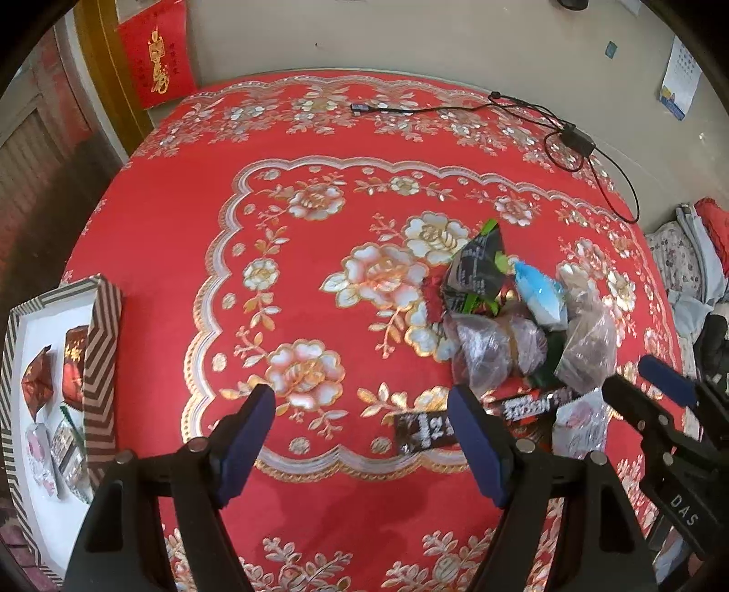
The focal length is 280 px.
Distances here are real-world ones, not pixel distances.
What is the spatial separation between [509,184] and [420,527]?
33.2 centimetres

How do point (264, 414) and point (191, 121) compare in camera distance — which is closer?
point (264, 414)

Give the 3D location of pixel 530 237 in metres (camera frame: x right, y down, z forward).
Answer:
(0.167, -0.075, 0.230)

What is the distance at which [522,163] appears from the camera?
11.10 inches

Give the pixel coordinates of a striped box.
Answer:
(103,364)

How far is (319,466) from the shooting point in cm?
14.8

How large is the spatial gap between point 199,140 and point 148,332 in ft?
0.840

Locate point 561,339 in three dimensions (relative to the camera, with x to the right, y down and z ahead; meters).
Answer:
(0.161, 0.021, 0.182)

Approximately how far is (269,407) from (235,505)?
0.316 ft

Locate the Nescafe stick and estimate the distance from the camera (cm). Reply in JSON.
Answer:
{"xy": [533, 405], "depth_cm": 15.5}

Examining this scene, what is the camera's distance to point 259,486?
0.140m

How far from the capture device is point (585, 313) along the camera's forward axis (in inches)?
6.18

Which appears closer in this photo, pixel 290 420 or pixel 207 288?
pixel 290 420

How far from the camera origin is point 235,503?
133 millimetres

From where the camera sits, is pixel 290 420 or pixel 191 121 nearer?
pixel 290 420

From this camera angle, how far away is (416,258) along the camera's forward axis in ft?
0.678

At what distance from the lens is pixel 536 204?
25.2cm

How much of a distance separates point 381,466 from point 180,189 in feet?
1.007

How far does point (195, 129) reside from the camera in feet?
0.894
